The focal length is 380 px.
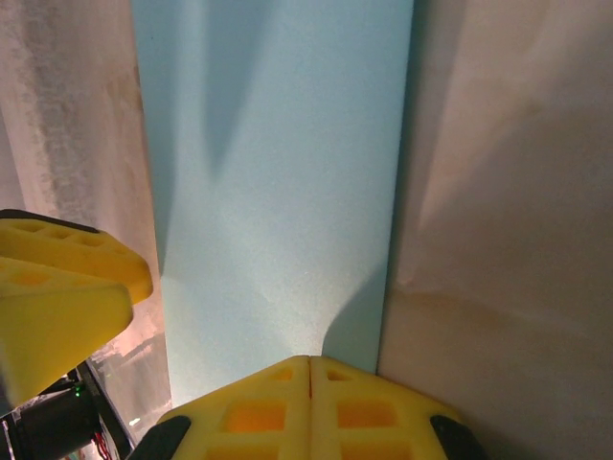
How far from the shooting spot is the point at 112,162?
184 mm

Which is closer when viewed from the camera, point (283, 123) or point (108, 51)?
point (283, 123)

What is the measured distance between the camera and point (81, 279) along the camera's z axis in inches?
4.70

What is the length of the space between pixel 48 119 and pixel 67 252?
197 millimetres

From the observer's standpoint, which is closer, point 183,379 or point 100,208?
point 183,379

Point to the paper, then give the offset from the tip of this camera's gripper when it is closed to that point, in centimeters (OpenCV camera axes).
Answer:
[277, 172], offset (-0.7, -4.9, -0.6)

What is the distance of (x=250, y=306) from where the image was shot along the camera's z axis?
110 millimetres

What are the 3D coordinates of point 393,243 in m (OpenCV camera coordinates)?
(0.016, 0.002, 0.069)

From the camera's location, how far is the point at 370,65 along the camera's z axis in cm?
6.3

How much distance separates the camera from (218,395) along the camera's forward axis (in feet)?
0.234

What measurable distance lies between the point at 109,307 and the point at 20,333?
24mm

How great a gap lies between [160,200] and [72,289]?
0.147ft

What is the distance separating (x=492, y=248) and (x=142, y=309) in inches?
7.59

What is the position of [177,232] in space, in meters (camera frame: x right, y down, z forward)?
(-0.047, -0.001, 0.137)

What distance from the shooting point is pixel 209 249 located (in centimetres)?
12.1

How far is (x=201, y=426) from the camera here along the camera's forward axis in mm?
61

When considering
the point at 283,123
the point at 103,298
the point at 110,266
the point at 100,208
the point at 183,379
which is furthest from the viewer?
the point at 100,208

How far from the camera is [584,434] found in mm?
52
